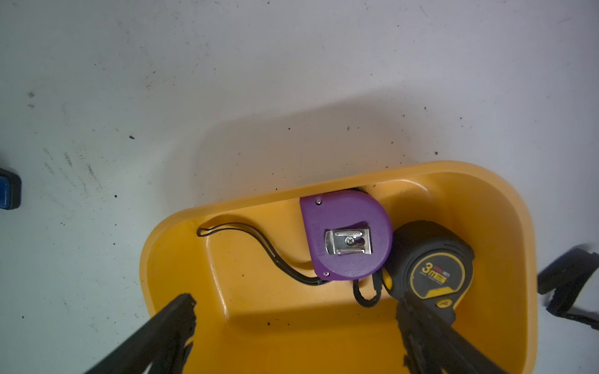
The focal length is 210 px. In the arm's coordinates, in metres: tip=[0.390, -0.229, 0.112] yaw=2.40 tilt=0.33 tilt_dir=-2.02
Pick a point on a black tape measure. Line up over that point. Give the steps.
Black tape measure: at (431, 257)
Going straight down, the gripper lands at: (305, 238)
Offset right in the image: about 0.091 m
Offset up in the image: about -0.008 m
Image right, in the arm's axes = (cos(yaw), sin(yaw)) = (cos(2.40), sin(2.40)) = (-0.737, 0.675)
Image up, in the arm's axes = (-sin(yaw), cos(yaw)) = (-0.675, -0.737)
Move = offset right * image right + offset up * image up = 0.091 * (-0.737, 0.675) + (-0.008) * (-0.675, -0.737) = (-0.062, 0.067) m
Target = tip + move = (0.390, -0.229) + (-0.062, 0.067) = (0.328, -0.162) m
Distance to move = sqrt((-0.062)^2 + 0.067^2) = 0.091 m
Lined up already (within 0.02 m)? 0.091 >= 0.02, so no
